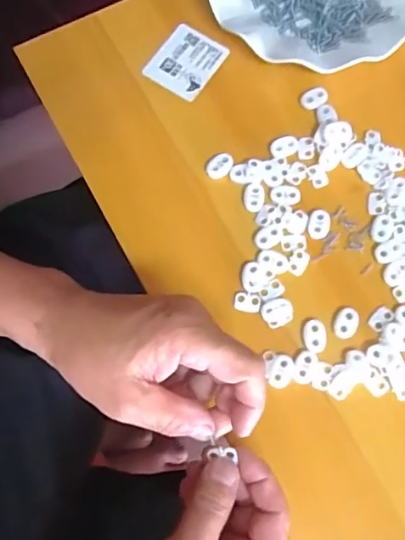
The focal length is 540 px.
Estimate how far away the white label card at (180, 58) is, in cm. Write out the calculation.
Edges: (206, 35), (165, 89)
True span ≈ 5.5 cm
Span in pixels = √((206 − 165)² + (89 − 35)²) = 68 px
Distance from the camera = focal length × true span ÷ span in pixels = 540 × 5.5 ÷ 68 = 43.7 cm
